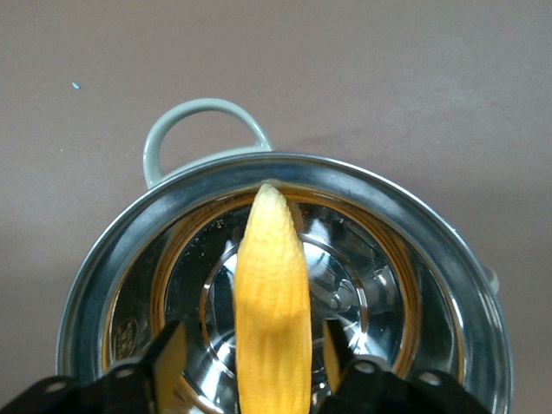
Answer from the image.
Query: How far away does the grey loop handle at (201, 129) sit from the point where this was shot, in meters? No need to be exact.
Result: 0.29m
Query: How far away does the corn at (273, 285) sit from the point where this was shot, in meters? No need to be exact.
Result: 0.17m
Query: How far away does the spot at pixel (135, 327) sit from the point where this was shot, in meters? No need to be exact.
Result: 0.21m
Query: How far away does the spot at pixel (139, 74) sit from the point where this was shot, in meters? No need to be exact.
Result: 0.29m
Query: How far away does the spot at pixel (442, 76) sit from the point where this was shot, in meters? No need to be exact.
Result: 0.28m
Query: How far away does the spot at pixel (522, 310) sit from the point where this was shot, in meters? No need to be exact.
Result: 0.29m
